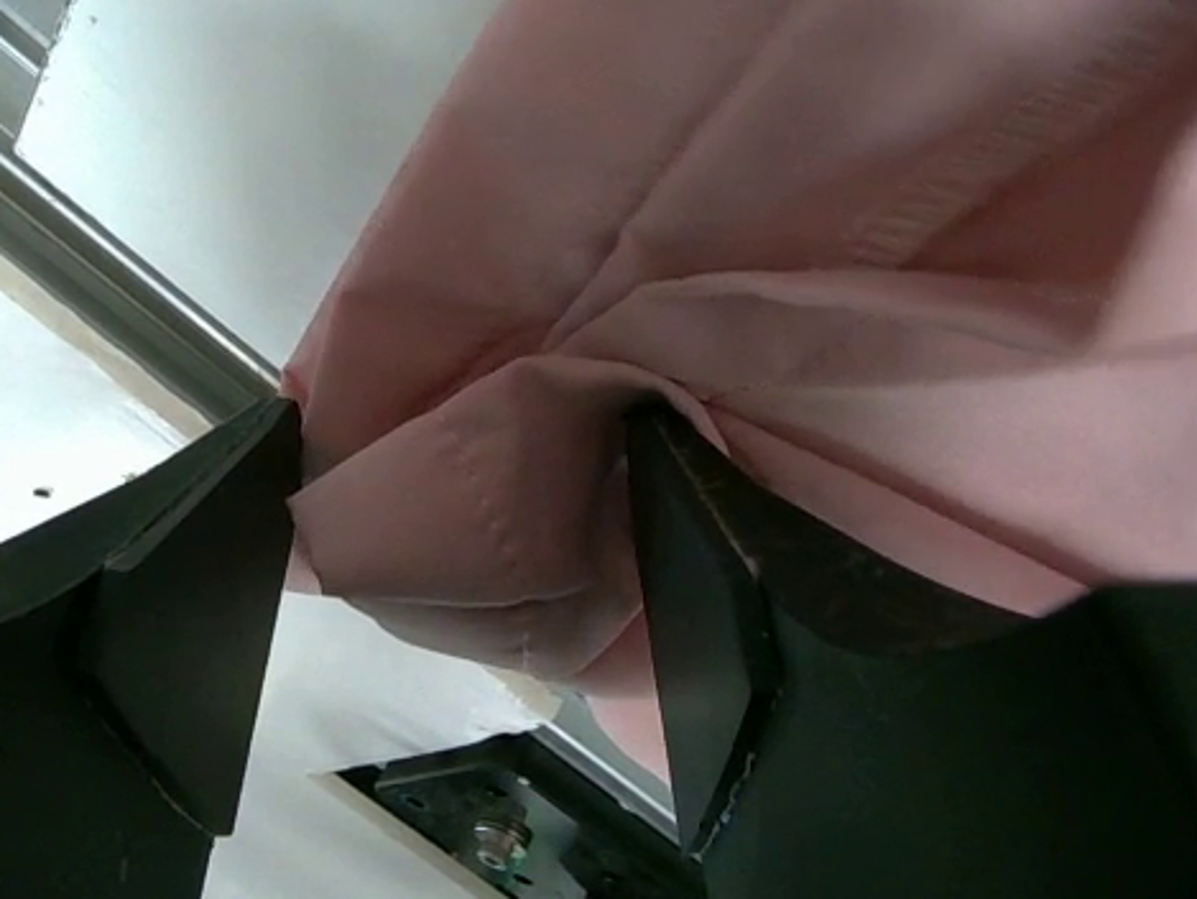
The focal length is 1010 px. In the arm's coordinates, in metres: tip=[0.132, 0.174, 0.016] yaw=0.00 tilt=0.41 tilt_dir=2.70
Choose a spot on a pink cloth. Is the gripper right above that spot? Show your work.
Pink cloth: pixel (892, 128)
Where the gripper would land: (460, 423)
Error right in the image ~ 0.047 m
Error up in the image ~ 0.055 m
Image right, in the arm's axes = (cos(yaw), sin(yaw)) = (cos(0.00), sin(0.00)) = (1.000, 0.000)
Image up, in the arm's axes = (-sin(yaw), cos(yaw)) = (0.000, 1.000)
Move = error right * image right + error up * image up = 0.047 * (1.000, 0.000) + 0.055 * (0.000, 1.000) = (0.047, 0.055) m
Target = tip + move = (0.132, 0.174) + (0.047, 0.055) = (0.179, 0.229) m
Distance to move = sqrt(0.047**2 + 0.055**2) = 0.072 m
Lined up (within 0.02 m)? 0.072 >= 0.02, so no
